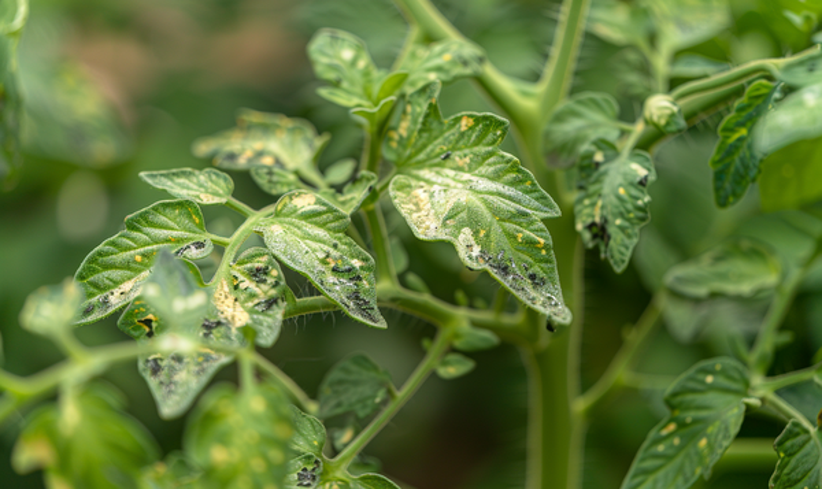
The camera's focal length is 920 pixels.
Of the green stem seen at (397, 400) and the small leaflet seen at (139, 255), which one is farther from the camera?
The green stem is the farther one.
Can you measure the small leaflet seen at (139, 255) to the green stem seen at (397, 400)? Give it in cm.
Estimated: 7.7 cm.
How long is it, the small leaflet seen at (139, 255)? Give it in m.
I'd put the small leaflet seen at (139, 255) at 0.038 m.
